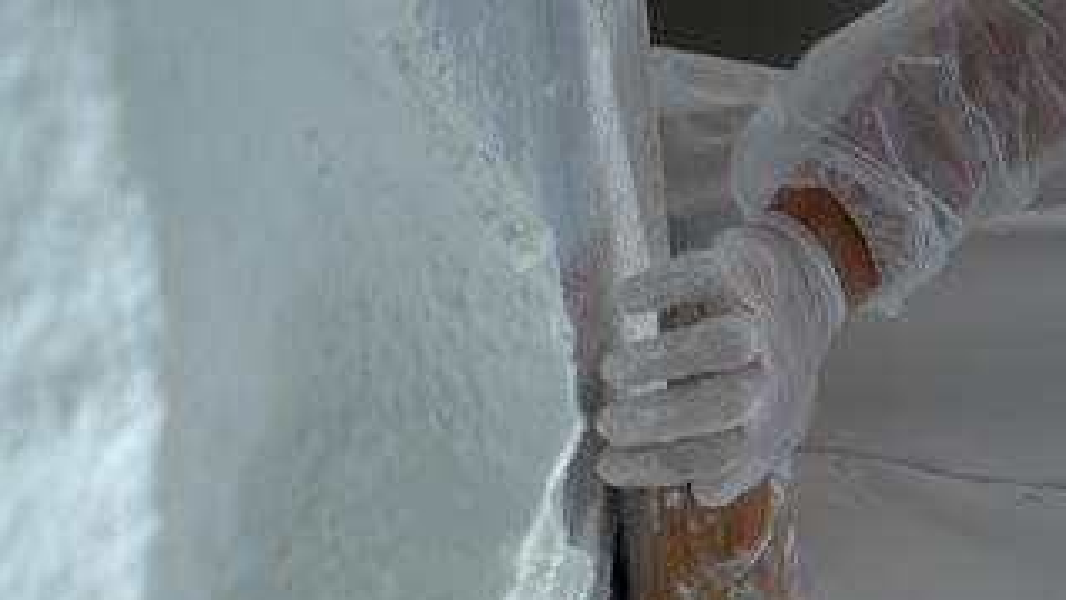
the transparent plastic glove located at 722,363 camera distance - 1072 mm
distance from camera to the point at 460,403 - 737 mm
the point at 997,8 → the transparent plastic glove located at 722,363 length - 329 mm
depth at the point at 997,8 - 1261 mm
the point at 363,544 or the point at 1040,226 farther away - The point at 1040,226
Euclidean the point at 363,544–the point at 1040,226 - 835 mm
